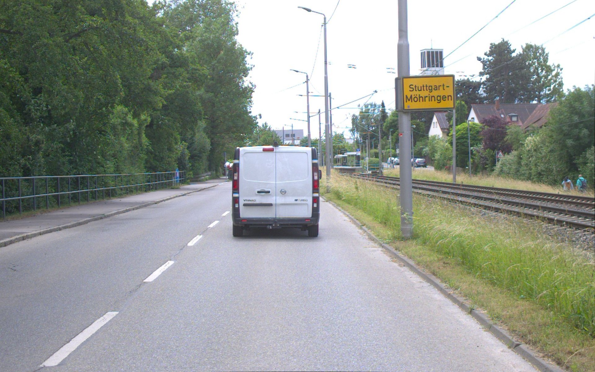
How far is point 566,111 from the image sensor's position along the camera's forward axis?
7387 cm

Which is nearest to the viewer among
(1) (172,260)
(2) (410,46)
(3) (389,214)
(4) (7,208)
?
(1) (172,260)

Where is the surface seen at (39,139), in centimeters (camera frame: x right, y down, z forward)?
(-864, -144, 3586)

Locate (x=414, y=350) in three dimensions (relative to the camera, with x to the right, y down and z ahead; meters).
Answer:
(0.99, 1.39, 8.87)

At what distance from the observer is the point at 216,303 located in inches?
469

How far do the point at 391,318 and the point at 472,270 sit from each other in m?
3.57

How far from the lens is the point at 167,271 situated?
1562 centimetres

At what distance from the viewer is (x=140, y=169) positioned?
56.6 meters

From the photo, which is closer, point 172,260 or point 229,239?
point 172,260

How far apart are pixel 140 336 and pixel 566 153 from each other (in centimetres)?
6799

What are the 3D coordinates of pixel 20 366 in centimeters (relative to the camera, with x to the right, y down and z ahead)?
(-211, 140, 815)

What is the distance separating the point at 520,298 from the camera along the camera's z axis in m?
11.1

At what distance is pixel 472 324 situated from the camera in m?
10.2

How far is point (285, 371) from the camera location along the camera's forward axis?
788 cm

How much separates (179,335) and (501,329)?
2899 millimetres

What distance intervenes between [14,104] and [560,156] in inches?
1800

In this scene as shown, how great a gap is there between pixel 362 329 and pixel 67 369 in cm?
303

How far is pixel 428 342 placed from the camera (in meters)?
9.19

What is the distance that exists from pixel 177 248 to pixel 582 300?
11102mm

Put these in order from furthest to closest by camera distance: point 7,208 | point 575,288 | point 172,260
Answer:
point 7,208, point 172,260, point 575,288

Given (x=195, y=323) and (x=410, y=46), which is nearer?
(x=195, y=323)

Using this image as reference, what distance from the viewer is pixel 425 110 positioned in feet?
65.2

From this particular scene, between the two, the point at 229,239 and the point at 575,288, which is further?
the point at 229,239
